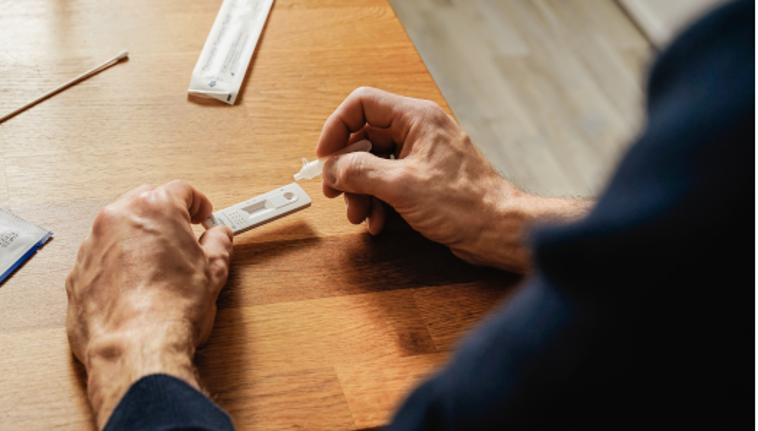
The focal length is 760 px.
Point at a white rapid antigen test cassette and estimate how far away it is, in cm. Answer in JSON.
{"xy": [261, 210], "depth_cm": 41.4}
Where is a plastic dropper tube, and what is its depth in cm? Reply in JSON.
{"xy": [320, 162], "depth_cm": 43.1}
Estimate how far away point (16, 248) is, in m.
0.378
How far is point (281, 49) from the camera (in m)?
0.505
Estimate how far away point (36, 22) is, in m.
0.484
